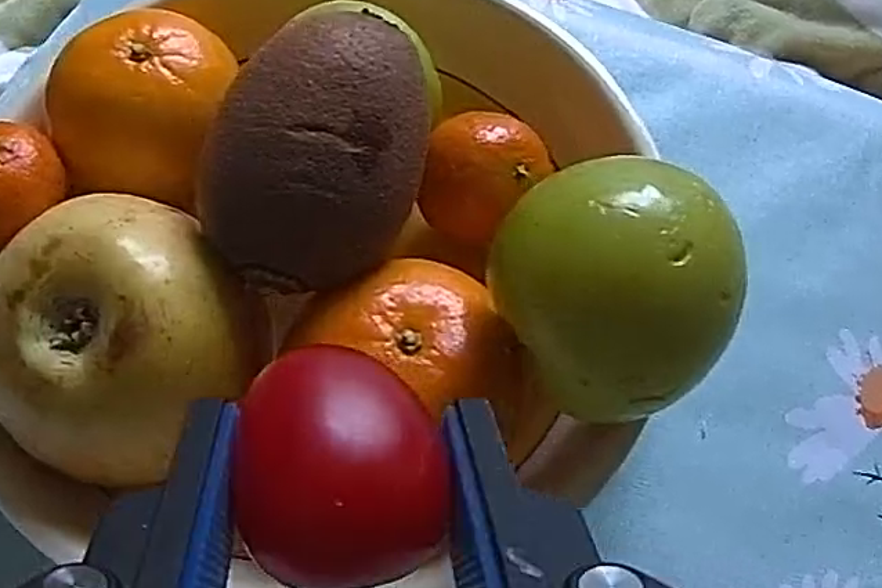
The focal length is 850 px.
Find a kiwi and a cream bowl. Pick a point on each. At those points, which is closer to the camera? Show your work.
Kiwi: at (315, 152), depth ≈ 17.7 cm
Cream bowl: at (607, 83), depth ≈ 22.6 cm
Comparison: 17.7 < 22.6
Closer: kiwi
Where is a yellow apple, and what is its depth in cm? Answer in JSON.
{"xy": [108, 334], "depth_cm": 17.3}
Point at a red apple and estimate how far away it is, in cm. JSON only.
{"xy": [344, 465], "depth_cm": 10.2}
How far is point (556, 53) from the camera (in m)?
0.236
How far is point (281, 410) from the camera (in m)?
0.110
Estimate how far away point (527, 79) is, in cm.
24.5
